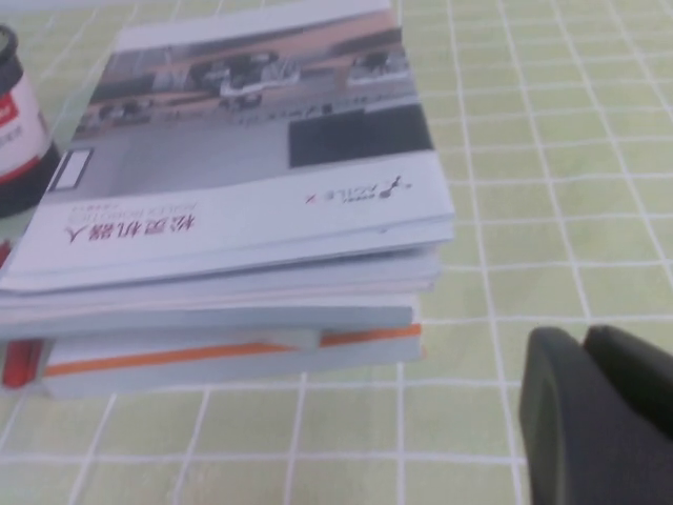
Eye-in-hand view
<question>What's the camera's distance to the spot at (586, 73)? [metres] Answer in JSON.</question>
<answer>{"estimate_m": 0.510}</answer>
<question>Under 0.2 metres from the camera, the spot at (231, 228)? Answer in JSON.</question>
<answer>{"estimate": false}</answer>
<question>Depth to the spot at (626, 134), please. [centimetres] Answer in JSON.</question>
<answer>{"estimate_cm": 44.3}</answer>
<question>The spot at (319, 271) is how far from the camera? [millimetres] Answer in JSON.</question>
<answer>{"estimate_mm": 293}</answer>
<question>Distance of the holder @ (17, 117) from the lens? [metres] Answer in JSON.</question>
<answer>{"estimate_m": 0.428}</answer>
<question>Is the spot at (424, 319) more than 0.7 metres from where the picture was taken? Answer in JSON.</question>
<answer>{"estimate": false}</answer>
